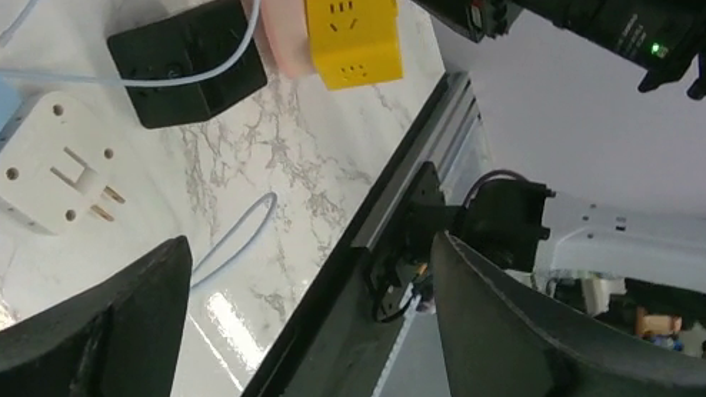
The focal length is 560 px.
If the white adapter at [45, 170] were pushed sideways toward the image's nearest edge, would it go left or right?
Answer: left
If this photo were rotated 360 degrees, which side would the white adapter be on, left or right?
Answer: left
